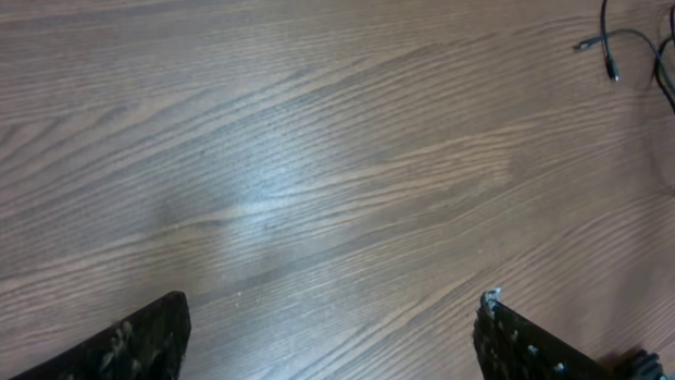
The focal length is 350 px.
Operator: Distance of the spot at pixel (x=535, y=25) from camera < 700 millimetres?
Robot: yes
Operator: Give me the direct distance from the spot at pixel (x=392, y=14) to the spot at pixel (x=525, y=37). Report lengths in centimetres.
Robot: 20.0 centimetres
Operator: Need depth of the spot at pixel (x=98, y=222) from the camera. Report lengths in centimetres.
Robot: 31.5 centimetres
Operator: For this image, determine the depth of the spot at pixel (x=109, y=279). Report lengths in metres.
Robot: 0.314 metres
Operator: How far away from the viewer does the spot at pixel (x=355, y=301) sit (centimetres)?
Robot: 38.2 centimetres
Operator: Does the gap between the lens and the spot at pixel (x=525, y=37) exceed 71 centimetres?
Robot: no
